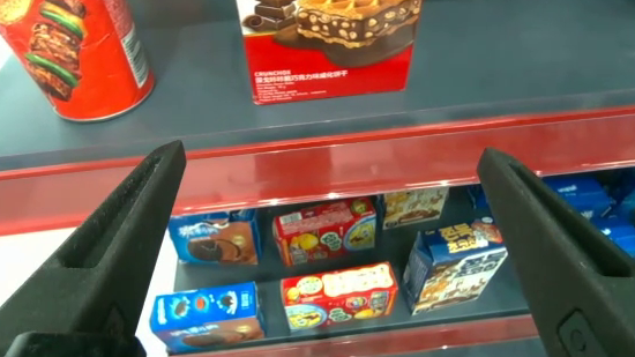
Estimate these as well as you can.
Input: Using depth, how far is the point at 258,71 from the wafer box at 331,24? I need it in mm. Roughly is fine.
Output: 47 millimetres
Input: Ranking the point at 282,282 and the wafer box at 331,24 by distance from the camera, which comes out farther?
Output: the point at 282,282
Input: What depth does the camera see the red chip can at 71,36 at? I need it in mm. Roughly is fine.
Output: 186 millimetres
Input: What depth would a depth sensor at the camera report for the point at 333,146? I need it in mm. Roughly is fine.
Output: 211 millimetres
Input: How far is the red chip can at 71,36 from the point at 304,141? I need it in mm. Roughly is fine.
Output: 132 millimetres
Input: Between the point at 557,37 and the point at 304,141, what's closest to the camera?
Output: the point at 304,141
